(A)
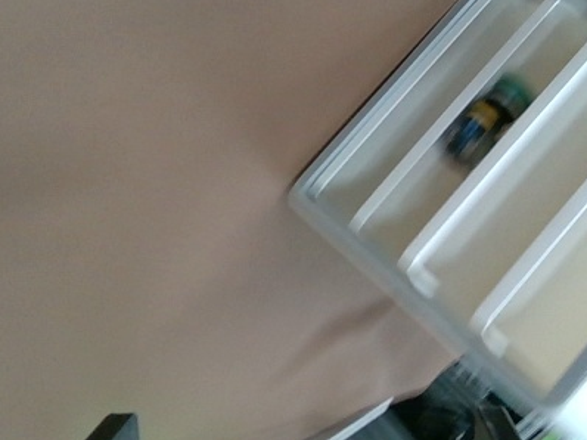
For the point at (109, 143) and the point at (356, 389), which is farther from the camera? the point at (356, 389)
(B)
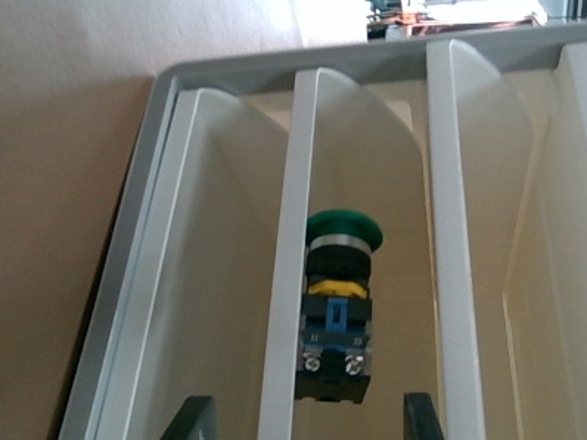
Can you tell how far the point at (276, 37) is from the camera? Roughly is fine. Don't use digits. five hundred sixty-six millimetres
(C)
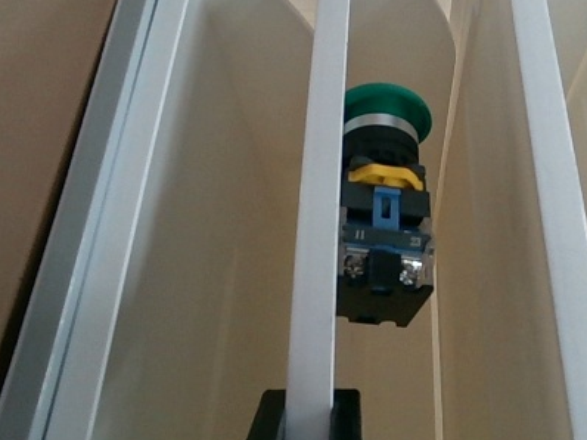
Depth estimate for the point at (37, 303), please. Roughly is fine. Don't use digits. one hundred seventy millimetres
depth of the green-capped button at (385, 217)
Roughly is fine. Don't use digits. one hundred seventy-seven millimetres
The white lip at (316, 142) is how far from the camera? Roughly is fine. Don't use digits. one hundred eighty millimetres
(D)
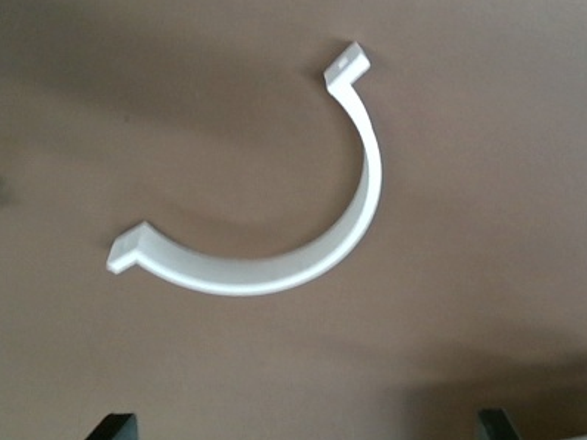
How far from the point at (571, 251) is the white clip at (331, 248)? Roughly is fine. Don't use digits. one hundred seventy-three millimetres
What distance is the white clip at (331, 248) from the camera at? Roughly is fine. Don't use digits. three hundred fifty millimetres
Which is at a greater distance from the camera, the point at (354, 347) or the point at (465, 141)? the point at (354, 347)
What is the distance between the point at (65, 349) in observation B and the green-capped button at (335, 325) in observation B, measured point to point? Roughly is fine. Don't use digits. one hundred nine millimetres
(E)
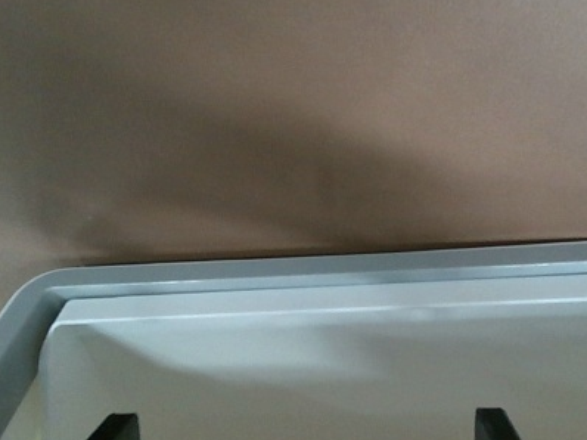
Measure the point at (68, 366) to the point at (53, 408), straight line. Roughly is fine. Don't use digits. fifteen millimetres
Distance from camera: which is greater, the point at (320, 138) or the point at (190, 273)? the point at (190, 273)
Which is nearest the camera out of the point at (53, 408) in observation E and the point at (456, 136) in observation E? the point at (456, 136) in observation E
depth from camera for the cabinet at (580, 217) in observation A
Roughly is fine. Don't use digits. three hundred forty-three millimetres
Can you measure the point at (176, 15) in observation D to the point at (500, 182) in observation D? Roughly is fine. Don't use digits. two hundred thirteen millimetres
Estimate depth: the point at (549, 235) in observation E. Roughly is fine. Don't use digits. two hundred millimetres
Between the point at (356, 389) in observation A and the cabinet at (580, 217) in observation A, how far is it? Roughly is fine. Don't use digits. four hundred ninety-six millimetres
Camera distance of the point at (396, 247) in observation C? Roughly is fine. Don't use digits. one hundred seventy-two millimetres
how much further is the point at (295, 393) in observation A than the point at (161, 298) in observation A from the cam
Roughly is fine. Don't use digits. one hundred eighty-eight millimetres
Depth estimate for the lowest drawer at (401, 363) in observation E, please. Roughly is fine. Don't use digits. two hundred nine millimetres
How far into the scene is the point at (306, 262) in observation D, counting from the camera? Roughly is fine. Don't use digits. three hundred fifty-nine millimetres
